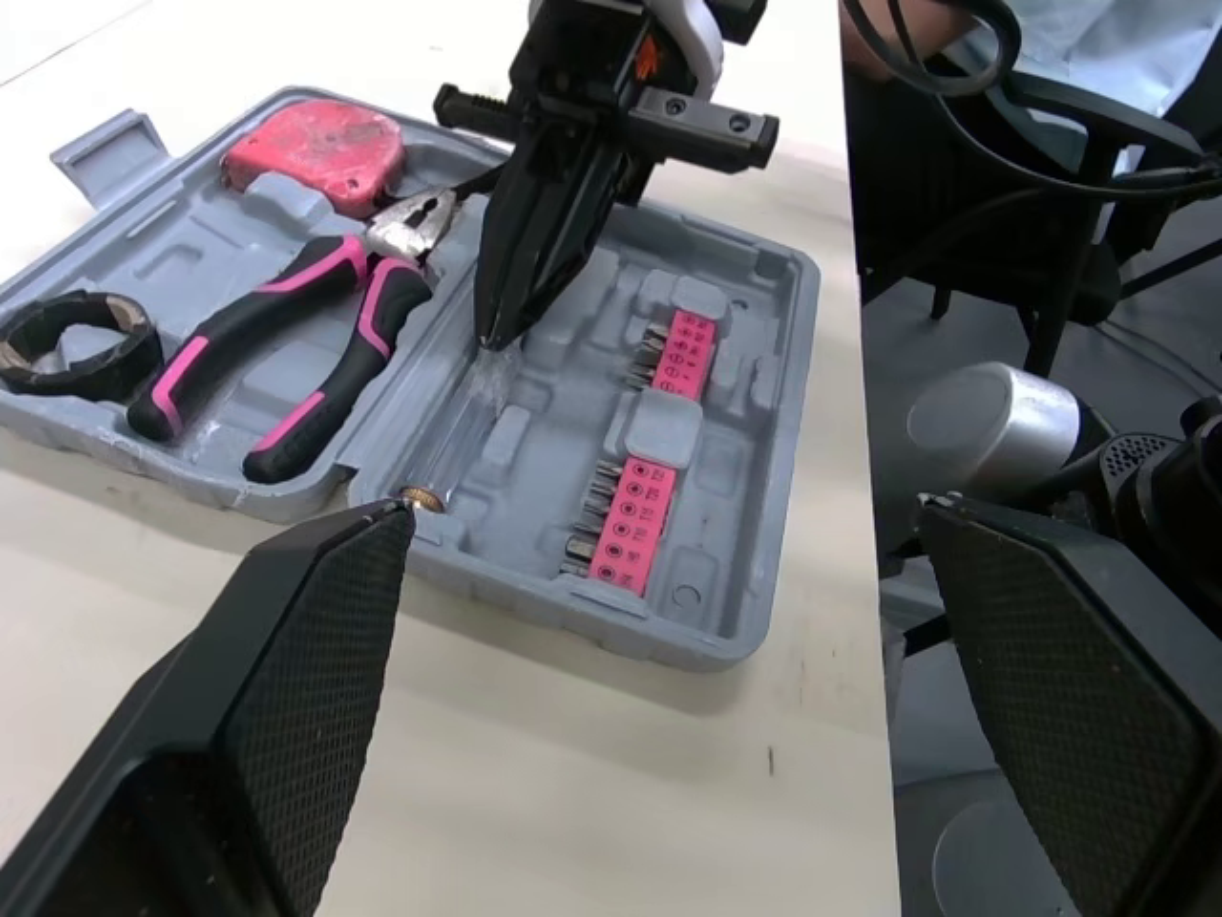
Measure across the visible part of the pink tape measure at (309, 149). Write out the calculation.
Actual size ≈ 5.8 cm
Opposite edges: (249, 135), (399, 171)
Size in pixels = √((399 - 249)² + (171 - 135)²) = 154 px
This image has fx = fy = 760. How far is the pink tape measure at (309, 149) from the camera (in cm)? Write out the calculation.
Depth = focal length × actual size / size in pixels = 760 × 5.8 / 154 = 28.6 cm
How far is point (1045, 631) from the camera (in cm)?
7.3
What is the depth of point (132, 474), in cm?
21.2
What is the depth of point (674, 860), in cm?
17.5
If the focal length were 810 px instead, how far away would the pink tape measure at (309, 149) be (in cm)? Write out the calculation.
Depth = focal length × actual size / size in pixels = 810 × 5.8 / 154 = 30.5 cm
